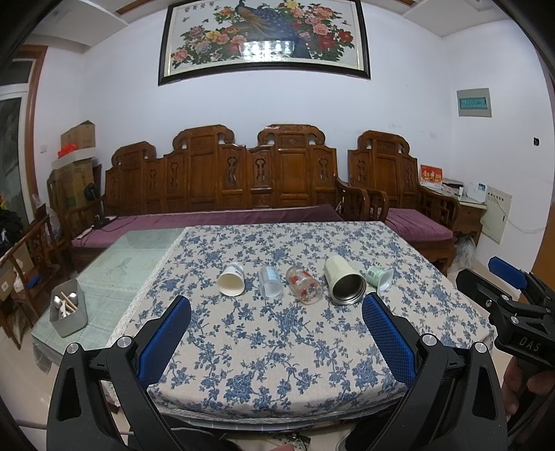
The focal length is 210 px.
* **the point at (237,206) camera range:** 63.6 inches
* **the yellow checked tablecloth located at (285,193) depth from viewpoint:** no yellow checked tablecloth in this image
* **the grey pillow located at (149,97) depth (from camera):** can't see any grey pillow
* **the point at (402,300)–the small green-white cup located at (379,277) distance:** 3.9 inches
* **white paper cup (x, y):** (231,283)
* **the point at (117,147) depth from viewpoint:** 58.2 inches
